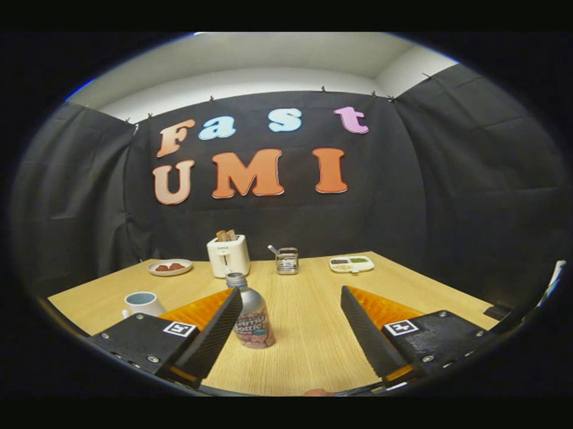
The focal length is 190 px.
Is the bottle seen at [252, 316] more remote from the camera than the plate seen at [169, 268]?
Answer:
nope
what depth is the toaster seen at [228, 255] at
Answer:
It's 693 mm away.
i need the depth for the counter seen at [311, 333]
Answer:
It's about 311 mm away.
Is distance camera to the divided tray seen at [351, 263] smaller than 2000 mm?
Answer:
yep
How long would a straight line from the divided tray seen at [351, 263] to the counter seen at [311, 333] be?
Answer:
Best guess: 488 mm.
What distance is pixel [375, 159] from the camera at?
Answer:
Approximately 944 mm.
